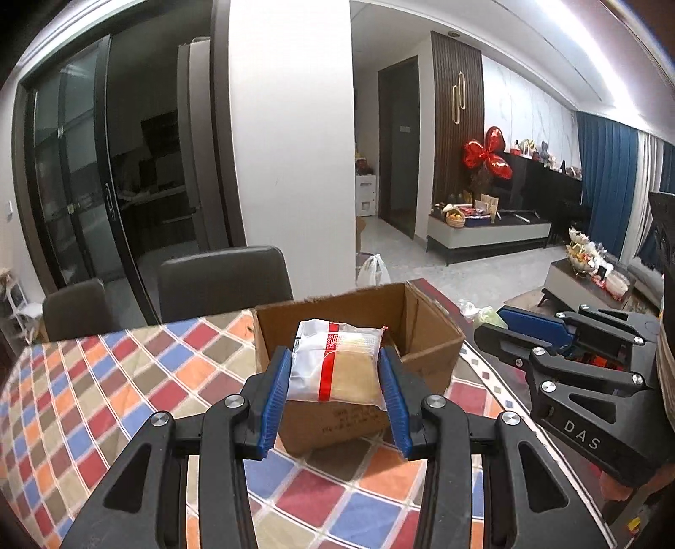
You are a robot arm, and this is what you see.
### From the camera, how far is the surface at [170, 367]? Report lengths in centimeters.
around 42 centimeters

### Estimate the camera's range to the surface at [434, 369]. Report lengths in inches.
around 11 inches

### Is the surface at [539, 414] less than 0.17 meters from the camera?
yes

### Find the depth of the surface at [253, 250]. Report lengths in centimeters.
around 63 centimeters

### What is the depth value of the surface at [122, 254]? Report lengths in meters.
around 1.11 meters

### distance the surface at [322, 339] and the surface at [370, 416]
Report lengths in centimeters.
around 21 centimeters

